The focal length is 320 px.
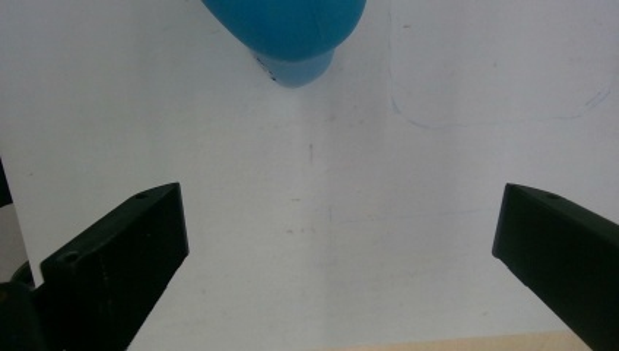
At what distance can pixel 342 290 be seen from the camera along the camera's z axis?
27.4 cm

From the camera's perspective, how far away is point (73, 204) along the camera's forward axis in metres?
0.250

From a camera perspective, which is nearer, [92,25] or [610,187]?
[92,25]

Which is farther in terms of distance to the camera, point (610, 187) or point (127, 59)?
point (610, 187)

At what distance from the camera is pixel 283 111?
0.791ft

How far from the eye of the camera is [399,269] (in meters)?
0.272

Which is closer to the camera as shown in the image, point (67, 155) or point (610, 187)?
point (67, 155)

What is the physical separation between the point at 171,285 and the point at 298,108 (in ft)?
0.598

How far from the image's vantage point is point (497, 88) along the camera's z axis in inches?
9.56

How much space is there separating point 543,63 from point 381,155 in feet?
0.461

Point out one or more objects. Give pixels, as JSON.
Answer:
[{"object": "bottle", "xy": [292, 29]}]

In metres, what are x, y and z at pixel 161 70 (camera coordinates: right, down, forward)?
(-0.108, -0.076, 0.232)

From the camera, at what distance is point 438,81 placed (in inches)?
9.46

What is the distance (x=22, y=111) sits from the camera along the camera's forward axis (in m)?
0.234

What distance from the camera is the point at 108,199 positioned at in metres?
0.250

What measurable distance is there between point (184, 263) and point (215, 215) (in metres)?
0.050

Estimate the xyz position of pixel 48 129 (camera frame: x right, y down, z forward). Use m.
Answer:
(-0.196, -0.034, 0.237)

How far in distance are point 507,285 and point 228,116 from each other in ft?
0.916
